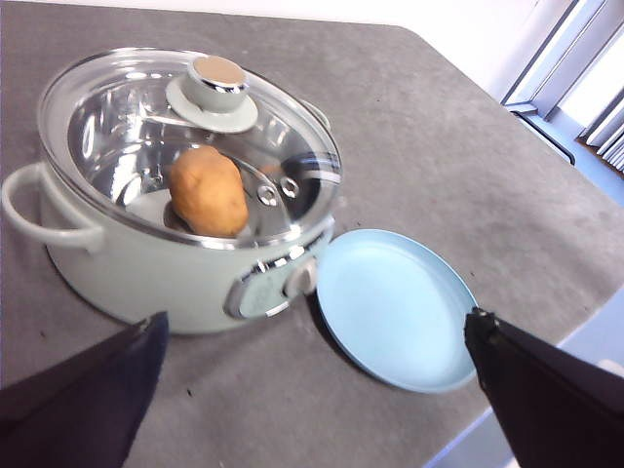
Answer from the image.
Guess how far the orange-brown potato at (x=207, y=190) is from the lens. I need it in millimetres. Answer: 369 millimetres.
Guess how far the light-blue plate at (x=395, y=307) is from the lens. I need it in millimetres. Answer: 486 millimetres.
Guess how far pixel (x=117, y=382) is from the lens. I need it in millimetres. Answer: 102 millimetres.
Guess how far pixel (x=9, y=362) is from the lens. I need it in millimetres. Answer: 330 millimetres.
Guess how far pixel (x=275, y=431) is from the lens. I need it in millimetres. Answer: 362 millimetres.
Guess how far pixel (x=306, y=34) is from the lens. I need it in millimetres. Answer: 912 millimetres.
